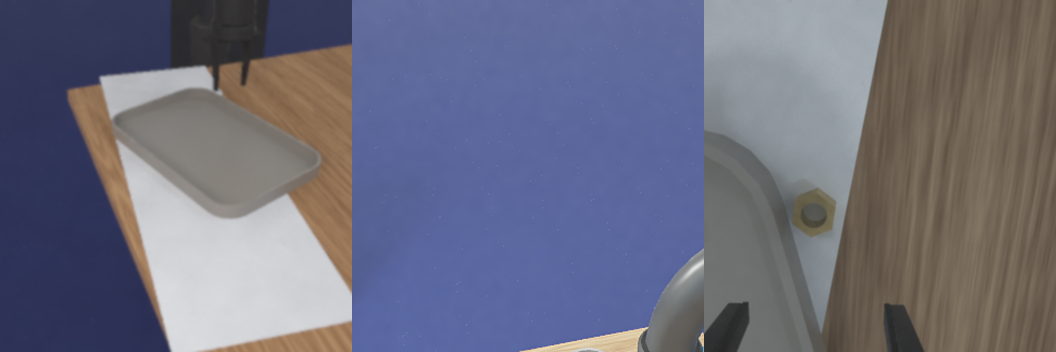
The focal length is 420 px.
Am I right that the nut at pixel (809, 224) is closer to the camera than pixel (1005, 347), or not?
Yes.
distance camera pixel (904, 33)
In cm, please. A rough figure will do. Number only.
16
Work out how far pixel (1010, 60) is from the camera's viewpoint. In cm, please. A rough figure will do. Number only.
17
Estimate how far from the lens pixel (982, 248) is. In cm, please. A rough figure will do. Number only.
18
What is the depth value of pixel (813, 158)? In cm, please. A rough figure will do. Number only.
17
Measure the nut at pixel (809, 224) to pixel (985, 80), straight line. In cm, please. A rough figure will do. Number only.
9
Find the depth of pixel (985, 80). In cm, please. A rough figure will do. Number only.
17
